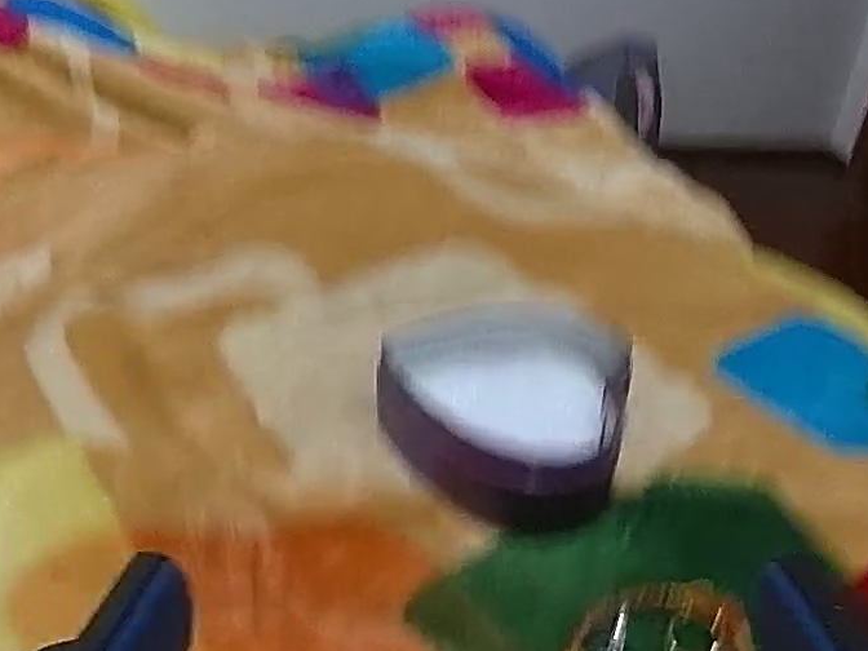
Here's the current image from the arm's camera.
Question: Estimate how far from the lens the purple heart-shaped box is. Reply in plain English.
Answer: I'd say 28.8 cm.

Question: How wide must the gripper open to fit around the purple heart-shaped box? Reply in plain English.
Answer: Close to 9.2 cm.

